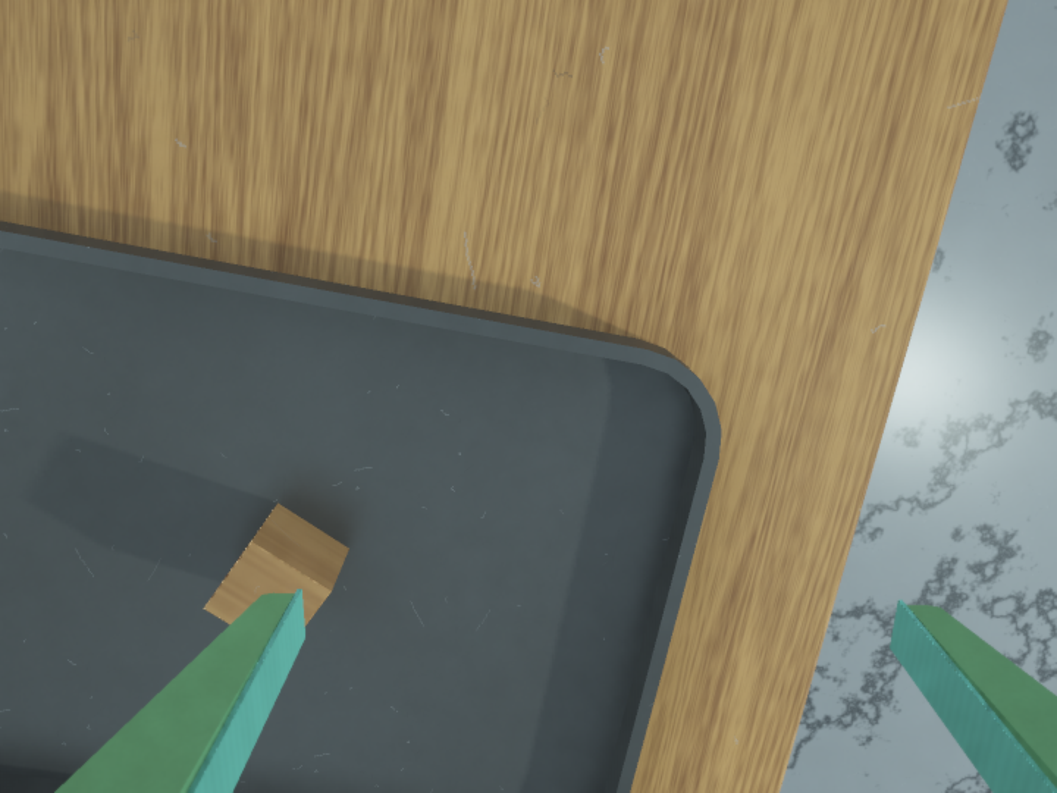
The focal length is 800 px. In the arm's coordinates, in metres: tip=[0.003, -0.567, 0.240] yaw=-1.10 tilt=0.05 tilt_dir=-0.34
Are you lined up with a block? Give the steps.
Block: pixel (281, 567)
Going straight down, the gripper lands at: (545, 374)
Gap right in the image ≈ -0.077 m
Gap up in the image ≈ -0.050 m
Image right, in the arm's axes = (cos(yaw), sin(yaw)) = (cos(-1.10), sin(-1.10)) = (0.454, -0.891)
Image up, in the arm's axes = (-sin(yaw), cos(yaw)) = (0.891, 0.454)
Move = gap right × image right + gap up × image up = -0.077 × (0.454, -0.891) + (-0.050) × (0.891, 0.454) = (-0.080, 0.046) m
Goal = tip + move = (0.003, -0.567) + (-0.080, 0.046) = (-0.077, -0.521) m
Length of the move = √((-0.080)² + 0.046²) = 0.092 m
Lined up (within 0.02 m)? 0.092 ≥ 0.02, so no
